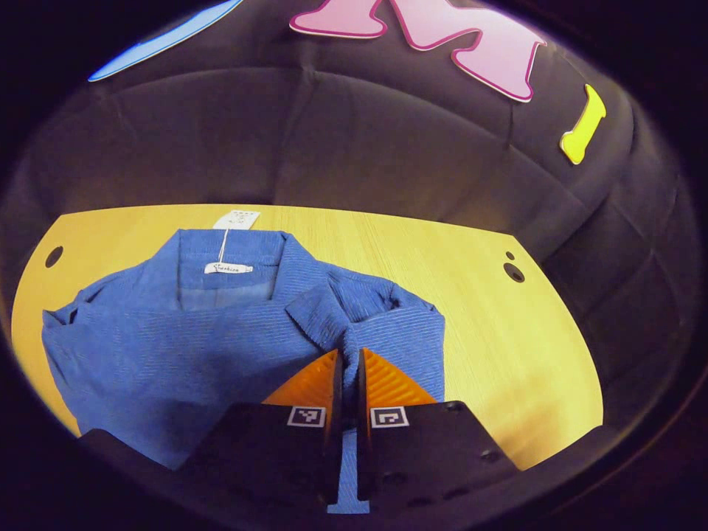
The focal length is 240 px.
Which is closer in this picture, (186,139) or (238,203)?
(186,139)

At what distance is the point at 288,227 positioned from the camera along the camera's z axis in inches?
13.22

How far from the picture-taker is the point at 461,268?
353 mm

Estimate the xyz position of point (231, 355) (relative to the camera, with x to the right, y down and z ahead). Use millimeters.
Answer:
(-101, 84, 163)

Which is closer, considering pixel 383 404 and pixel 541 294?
pixel 383 404

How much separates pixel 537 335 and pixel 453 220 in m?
0.301

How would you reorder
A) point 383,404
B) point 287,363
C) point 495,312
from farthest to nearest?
1. point 495,312
2. point 287,363
3. point 383,404

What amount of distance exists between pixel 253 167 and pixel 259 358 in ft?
0.940

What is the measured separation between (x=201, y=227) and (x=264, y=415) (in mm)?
321

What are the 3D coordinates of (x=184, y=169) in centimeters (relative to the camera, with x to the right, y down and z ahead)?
(-25.2, -16.6, 25.8)

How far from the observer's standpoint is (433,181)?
0.359 m

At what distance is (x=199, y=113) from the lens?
0.638ft

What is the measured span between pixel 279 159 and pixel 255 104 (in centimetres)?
10.3

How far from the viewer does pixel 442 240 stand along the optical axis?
0.403 metres

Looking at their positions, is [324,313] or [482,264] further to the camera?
[482,264]

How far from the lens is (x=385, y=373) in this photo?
0.365 feet

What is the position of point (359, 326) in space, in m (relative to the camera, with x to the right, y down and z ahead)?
(0.005, 0.059, 0.196)

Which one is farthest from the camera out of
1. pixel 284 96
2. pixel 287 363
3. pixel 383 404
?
pixel 284 96

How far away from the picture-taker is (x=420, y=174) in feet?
1.131

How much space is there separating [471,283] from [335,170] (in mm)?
284

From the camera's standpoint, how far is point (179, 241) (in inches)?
9.02

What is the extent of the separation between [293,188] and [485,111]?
0.332m

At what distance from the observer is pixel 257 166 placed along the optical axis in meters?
0.294
